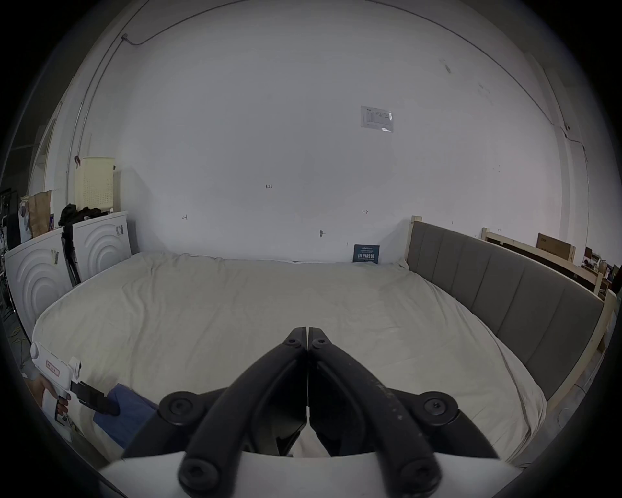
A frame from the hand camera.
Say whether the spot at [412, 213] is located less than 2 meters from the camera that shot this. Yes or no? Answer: Yes.
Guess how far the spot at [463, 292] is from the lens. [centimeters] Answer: I'd say 55.3 centimeters.
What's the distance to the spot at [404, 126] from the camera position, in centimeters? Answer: Close to 96.1 centimeters.
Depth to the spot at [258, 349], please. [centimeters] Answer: Maybe 43.4 centimeters.
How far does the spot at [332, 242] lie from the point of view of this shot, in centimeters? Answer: Looks like 116.9 centimeters.
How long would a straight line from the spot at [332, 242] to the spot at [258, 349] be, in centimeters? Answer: It's about 84.5 centimeters.
